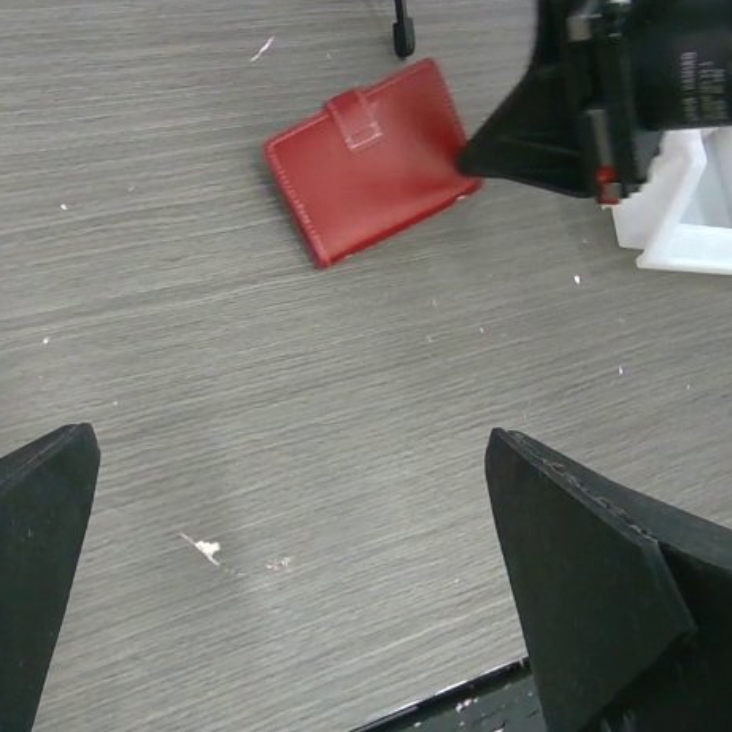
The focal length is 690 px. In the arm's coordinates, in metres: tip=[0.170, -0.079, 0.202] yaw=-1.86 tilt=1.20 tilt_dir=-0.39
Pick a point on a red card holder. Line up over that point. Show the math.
Red card holder: pixel (359, 161)
Where the gripper would land: (189, 513)
Error right in the picture: about 0.078 m
Error up in the picture: about 0.185 m
Picture right, in the arm's axes = (cos(yaw), sin(yaw)) = (cos(-1.86), sin(-1.86)) = (-0.285, -0.958)
Picture up, in the arm's axes = (-sin(yaw), cos(yaw)) = (0.958, -0.285)
Move = error right * picture right + error up * picture up = 0.078 * (-0.285, -0.958) + 0.185 * (0.958, -0.285) = (0.155, -0.127) m
New position = tip + move = (0.170, -0.079) + (0.155, -0.127) = (0.325, -0.206) m
Distance to move = sqrt(0.155^2 + (-0.127)^2) = 0.200 m
Already lined up (within 0.02 m)? 0.200 >= 0.02, so no
